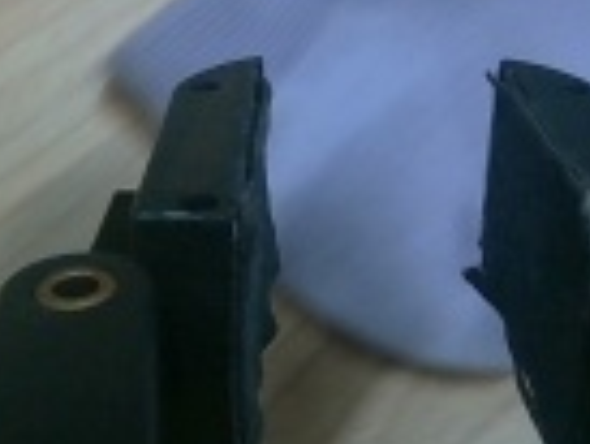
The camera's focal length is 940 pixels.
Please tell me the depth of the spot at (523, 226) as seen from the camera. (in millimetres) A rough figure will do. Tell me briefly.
Around 88 mm.
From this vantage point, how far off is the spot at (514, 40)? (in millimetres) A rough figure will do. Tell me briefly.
142 mm from the camera.
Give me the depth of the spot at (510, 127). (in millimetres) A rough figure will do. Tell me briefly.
Around 90 mm.
